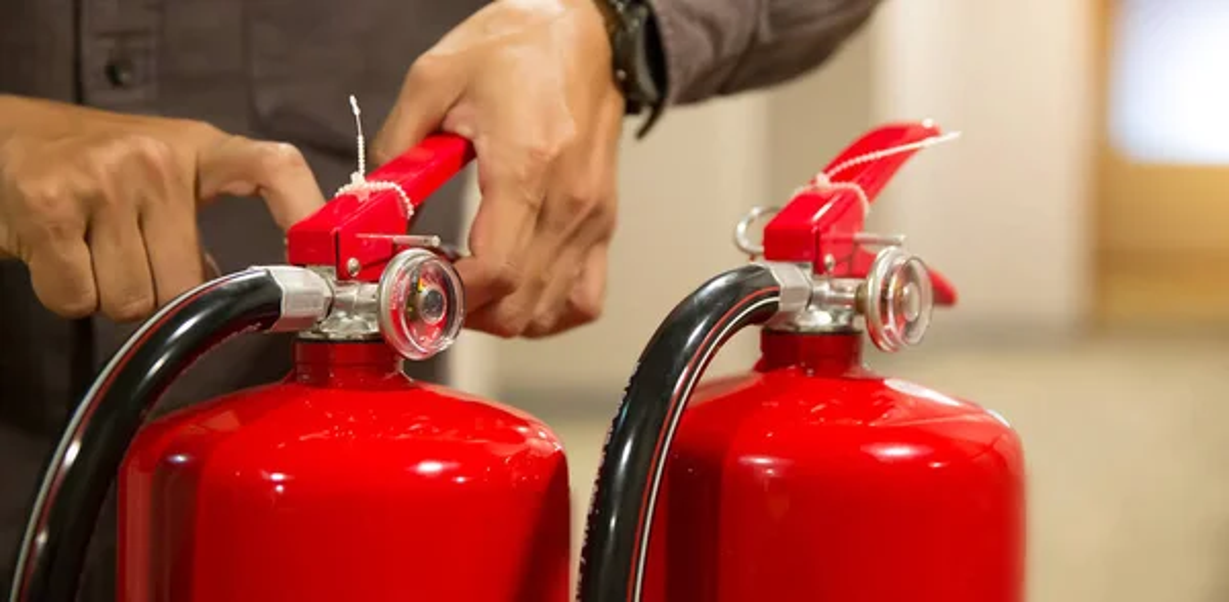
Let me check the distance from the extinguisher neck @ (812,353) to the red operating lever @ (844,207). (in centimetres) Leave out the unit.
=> 6
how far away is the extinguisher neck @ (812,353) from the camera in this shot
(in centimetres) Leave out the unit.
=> 87
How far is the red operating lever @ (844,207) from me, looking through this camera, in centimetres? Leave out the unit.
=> 88
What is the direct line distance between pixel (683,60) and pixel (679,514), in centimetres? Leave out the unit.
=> 24
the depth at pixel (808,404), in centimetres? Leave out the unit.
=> 83
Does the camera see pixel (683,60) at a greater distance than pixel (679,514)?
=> yes
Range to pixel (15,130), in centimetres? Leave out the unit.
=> 86
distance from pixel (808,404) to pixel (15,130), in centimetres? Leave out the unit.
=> 32
